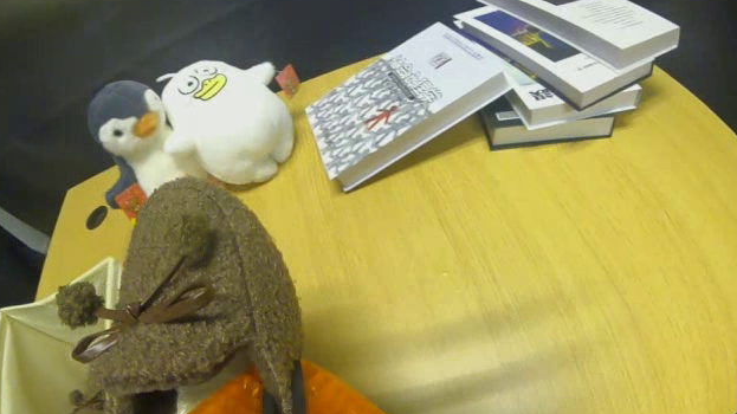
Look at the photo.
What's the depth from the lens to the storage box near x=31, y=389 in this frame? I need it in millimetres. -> About 236 millimetres
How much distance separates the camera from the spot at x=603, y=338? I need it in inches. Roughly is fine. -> About 12 inches
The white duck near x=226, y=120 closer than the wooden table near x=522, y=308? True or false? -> False
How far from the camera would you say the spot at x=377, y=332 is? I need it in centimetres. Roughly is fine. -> About 36 centimetres
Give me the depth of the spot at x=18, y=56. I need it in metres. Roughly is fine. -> About 0.48 metres
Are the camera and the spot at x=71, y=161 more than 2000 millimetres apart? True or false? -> False
